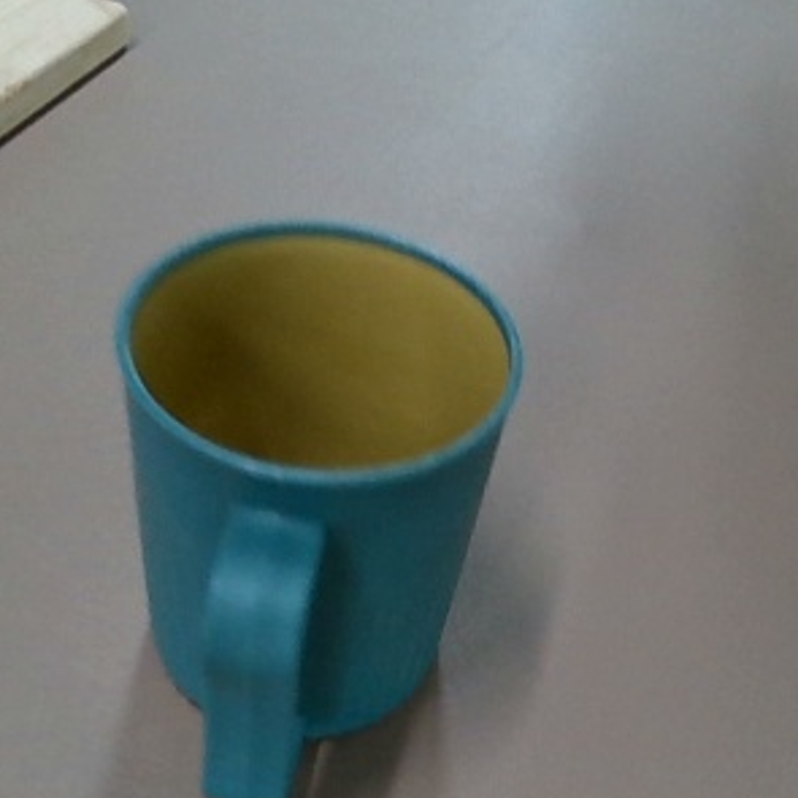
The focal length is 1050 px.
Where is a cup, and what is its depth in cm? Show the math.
Location: (320, 377)
Endpoints: (303, 223), (365, 725)
Size in pixels = √((365 - 303)² + (725 - 223)²) = 506 px
True size ≈ 11.7 cm
Depth = focal length · true size / size in pixels = 1050 · 11.7 / 506 = 24.3 cm
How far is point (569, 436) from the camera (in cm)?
34.3
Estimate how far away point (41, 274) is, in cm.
35.8
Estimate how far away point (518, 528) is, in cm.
31.0
